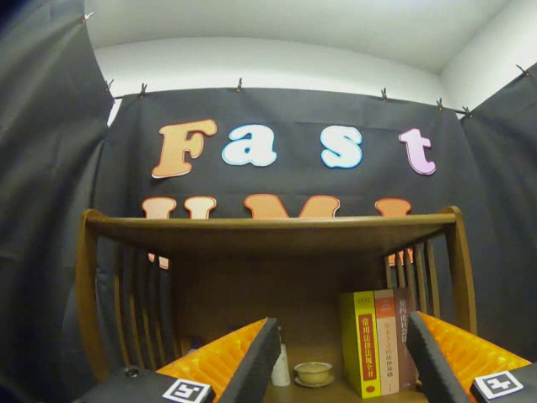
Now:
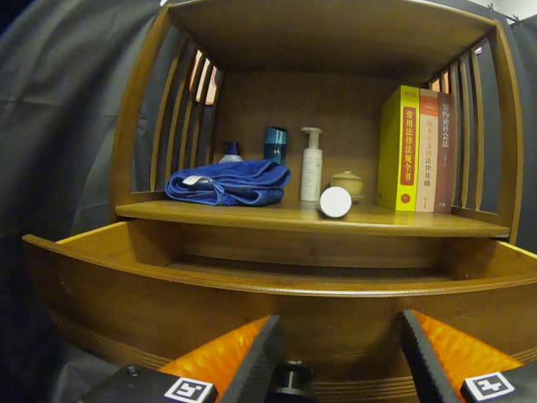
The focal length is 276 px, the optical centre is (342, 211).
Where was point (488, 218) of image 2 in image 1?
hidden
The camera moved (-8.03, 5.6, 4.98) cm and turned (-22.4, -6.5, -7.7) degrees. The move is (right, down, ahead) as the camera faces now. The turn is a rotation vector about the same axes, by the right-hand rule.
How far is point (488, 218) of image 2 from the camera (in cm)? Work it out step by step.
In image 1: hidden, so can't triangulate
Depth ≈ 37.4 cm
